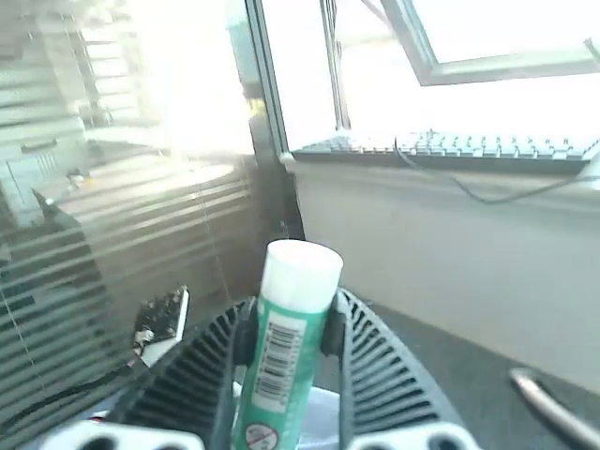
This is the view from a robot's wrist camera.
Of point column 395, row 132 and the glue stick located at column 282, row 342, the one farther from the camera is point column 395, row 132.
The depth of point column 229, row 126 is 733 millimetres.
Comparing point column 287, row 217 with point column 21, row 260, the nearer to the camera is point column 21, row 260.
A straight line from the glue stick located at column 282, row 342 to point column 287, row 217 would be 722 millimetres long.
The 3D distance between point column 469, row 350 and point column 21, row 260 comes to 653 millimetres.
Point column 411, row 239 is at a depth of 656 millimetres.
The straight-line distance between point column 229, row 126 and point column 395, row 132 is 285 millimetres.
